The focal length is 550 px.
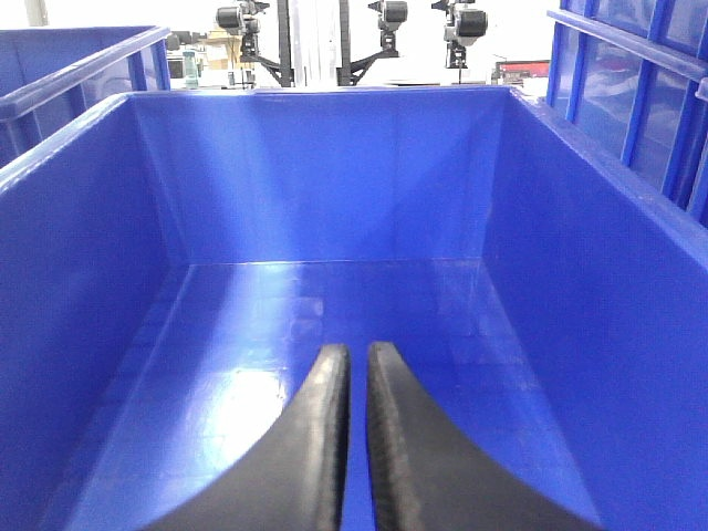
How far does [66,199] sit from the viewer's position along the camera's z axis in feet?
1.16

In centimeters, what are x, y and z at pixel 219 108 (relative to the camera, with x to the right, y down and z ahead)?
(-11.3, -12.0, 47.1)

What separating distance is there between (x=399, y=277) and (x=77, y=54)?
677 mm

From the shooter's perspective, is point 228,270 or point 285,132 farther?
point 228,270

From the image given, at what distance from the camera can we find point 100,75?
2.088ft

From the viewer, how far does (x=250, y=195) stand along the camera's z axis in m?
0.51

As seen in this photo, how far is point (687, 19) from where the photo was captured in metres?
0.55

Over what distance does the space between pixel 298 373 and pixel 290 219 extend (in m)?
0.17

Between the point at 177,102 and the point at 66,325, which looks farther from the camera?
the point at 177,102

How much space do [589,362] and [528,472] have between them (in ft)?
0.26

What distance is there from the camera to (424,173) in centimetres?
50.2

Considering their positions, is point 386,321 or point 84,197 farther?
point 386,321

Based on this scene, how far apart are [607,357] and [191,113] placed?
1.217 ft

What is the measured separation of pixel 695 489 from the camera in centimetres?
21.9

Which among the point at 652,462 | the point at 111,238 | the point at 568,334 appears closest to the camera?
the point at 652,462

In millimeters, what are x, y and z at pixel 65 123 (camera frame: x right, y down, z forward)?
(-278, -122, 537)

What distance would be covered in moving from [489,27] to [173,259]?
1662mm

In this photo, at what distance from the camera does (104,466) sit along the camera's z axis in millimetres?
338

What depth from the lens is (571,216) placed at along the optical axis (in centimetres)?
33.7

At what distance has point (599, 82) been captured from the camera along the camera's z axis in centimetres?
76.4

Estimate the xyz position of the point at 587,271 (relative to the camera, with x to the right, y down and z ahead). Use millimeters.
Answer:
(135, 13, 314)

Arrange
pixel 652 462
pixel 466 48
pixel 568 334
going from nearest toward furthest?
pixel 652 462
pixel 568 334
pixel 466 48

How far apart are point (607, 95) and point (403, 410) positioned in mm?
769
